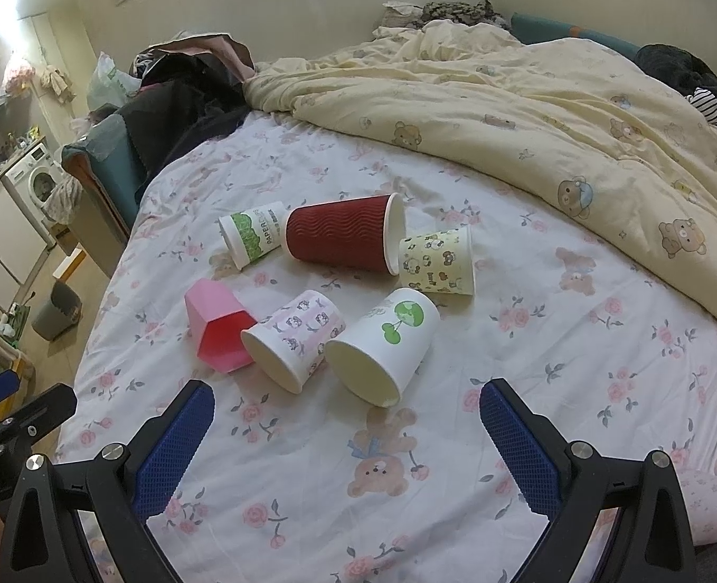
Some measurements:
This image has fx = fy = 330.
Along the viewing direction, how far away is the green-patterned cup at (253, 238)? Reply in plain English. Along the camera's viewing axis, the green-patterned cup at (253, 238) is 0.365 m out.
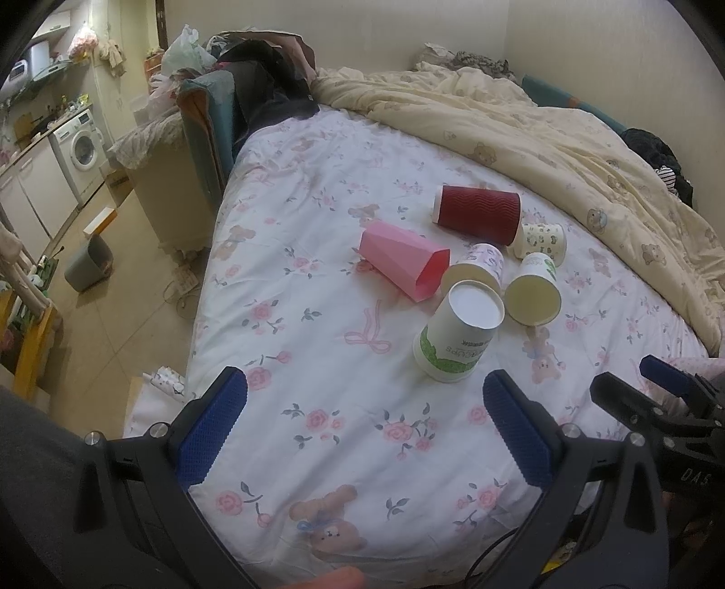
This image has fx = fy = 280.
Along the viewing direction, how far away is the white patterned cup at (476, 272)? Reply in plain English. Along the camera's viewing axis, the white patterned cup at (476, 272) is 0.271 m out.
